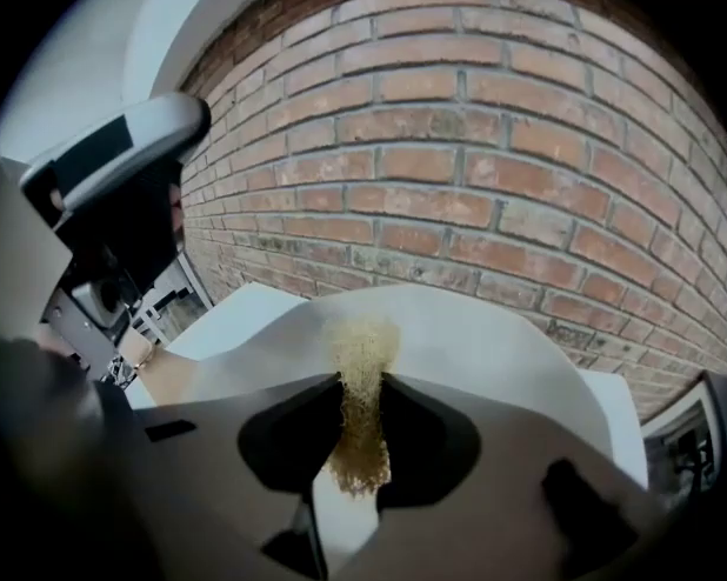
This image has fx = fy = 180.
### The surface at (234, 274) from the surface at (431, 169), distance in inches?
34.5 in.

### The surface at (291, 281) from the surface at (505, 305), distance in inches?
21.5 in.

### The surface at (292, 137) from the surface at (231, 325), distance in inches?
14.0 in.

### Which object has the greater depth, the surface at (422, 175) or the surface at (292, 137)?
The surface at (292, 137).

### which one is more distant the surface at (234, 274) or the surface at (231, 325)
The surface at (234, 274).

### what depth is the surface at (505, 305) at
(Unit: inches)
11.0 in.

